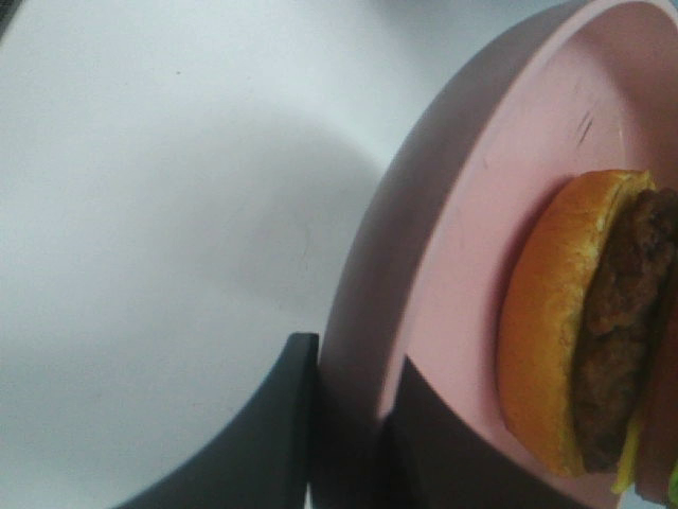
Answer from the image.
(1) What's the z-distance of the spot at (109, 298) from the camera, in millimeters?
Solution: 227 millimeters
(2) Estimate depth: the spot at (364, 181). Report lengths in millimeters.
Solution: 318 millimeters
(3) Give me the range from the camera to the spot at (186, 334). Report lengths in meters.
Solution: 0.257 meters
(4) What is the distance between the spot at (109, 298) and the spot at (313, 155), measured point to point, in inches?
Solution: 4.9 inches
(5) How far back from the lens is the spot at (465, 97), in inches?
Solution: 3.7 inches
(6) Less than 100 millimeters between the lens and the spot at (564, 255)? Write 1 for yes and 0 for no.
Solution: 0
